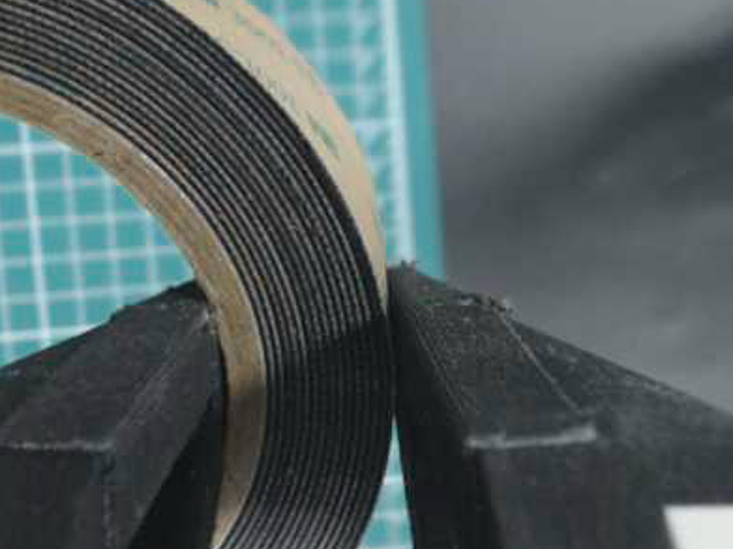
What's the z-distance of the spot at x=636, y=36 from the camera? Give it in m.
It's roughly 0.331 meters from the lens.
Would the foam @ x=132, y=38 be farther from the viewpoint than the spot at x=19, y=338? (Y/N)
N
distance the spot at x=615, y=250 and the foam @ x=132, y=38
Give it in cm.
About 24.4 centimeters apart.
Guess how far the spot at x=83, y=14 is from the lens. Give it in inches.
The spot at x=83, y=14 sits about 4.4 inches away.
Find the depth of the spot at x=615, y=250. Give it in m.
Estimated at 0.339 meters.
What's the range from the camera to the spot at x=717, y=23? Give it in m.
Maybe 0.333 meters.
